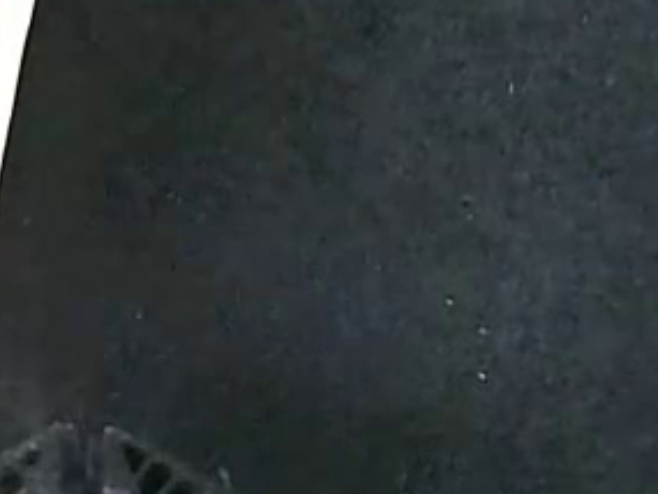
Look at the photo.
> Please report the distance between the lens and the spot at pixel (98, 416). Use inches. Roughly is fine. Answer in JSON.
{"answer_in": 6}
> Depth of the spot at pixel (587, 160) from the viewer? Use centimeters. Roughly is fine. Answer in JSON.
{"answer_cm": 17}
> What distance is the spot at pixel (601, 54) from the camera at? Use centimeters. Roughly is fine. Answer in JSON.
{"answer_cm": 18}
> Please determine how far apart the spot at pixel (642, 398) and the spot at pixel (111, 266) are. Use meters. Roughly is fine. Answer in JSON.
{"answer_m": 0.08}
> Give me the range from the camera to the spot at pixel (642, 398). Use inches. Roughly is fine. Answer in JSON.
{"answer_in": 7}
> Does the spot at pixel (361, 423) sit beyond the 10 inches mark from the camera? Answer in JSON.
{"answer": false}
